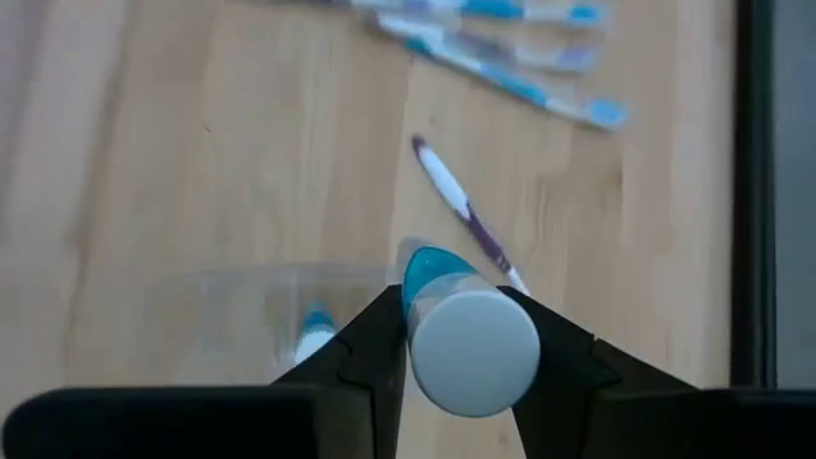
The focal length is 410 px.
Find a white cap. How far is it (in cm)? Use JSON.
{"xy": [471, 351], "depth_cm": 7.4}
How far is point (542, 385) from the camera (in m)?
0.074
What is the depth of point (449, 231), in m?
0.301
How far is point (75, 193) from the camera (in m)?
0.251
